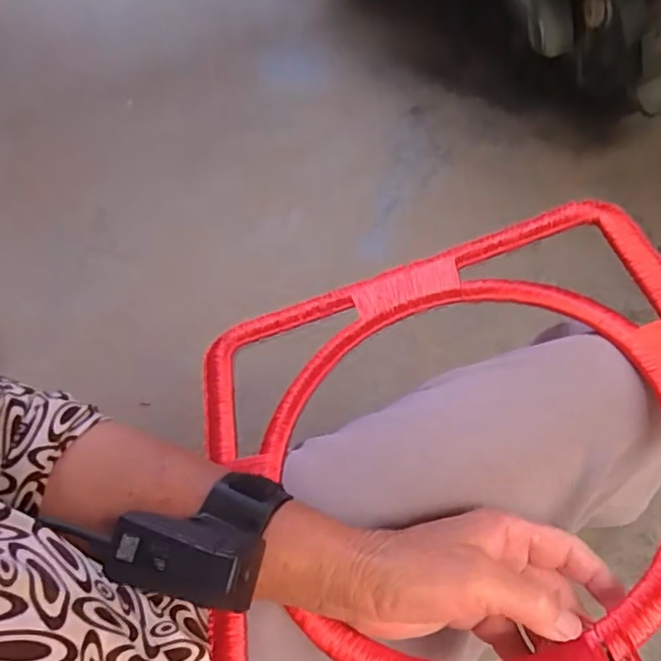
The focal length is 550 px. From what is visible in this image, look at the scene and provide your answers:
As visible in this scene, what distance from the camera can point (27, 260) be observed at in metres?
1.312

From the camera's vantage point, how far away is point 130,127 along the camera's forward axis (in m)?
1.874

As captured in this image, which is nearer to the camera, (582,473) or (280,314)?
(582,473)

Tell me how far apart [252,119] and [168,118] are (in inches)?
9.82

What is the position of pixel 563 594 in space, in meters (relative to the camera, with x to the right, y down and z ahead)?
(0.125, 0.141, 0.263)

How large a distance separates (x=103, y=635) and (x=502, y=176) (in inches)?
49.70

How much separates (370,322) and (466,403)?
0.105 meters

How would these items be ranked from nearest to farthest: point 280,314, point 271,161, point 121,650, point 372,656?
point 121,650, point 372,656, point 280,314, point 271,161

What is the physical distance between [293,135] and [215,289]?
64.8cm

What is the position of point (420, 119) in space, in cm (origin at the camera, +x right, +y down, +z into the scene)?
(24.2, -52.1, 144.3)

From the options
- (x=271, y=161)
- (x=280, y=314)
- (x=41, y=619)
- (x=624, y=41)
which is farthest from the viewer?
(x=271, y=161)

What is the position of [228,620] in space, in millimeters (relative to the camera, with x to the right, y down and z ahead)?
(-56, 166, 300)

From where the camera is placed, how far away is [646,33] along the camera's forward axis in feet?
2.969

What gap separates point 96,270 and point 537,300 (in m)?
1.062

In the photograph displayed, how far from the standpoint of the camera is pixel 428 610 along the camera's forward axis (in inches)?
9.45

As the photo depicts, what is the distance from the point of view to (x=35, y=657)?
0.191m

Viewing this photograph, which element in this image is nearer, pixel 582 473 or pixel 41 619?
pixel 41 619

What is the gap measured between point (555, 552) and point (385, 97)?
4.702 ft

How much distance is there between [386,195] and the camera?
1.308m

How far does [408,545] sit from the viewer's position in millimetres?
256

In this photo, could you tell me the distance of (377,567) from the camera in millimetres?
251

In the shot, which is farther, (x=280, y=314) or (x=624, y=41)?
(x=624, y=41)

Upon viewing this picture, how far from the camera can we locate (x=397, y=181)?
1.330m
